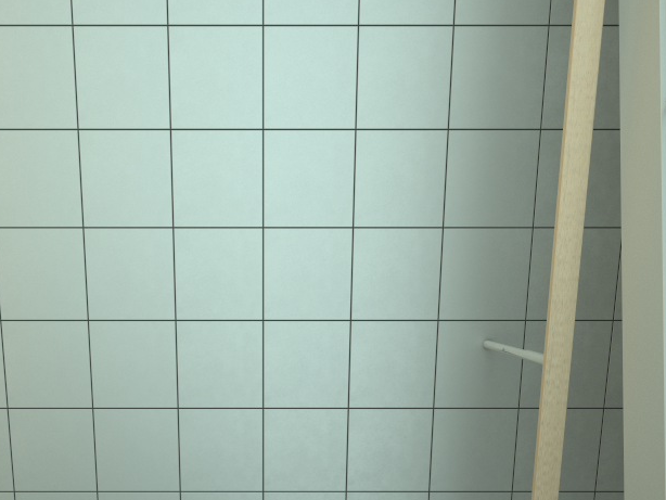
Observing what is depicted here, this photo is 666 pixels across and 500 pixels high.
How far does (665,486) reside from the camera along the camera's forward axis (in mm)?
2133

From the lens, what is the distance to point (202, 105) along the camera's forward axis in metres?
3.50

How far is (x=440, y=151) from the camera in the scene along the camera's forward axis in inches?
140

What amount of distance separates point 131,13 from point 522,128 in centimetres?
139

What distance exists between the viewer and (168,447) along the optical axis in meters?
3.45

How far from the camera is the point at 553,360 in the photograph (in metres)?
2.70

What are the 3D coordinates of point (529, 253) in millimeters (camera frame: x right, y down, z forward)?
(710, 25, 3569)

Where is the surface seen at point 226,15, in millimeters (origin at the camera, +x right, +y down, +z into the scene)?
(-370, -750, 3517)

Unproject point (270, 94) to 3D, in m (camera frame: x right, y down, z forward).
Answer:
(-0.22, -0.51, 3.52)

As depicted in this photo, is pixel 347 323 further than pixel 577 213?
Yes

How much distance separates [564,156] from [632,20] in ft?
1.12

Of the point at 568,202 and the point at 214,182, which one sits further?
the point at 214,182

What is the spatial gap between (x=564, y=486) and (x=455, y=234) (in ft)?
3.41

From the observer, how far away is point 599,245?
141 inches

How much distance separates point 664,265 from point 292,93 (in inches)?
63.8

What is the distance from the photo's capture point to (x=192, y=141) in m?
3.50

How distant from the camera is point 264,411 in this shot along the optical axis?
3.48 m

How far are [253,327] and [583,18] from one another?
57.2 inches

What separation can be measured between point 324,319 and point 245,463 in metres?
0.61

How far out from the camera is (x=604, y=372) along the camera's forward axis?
358cm
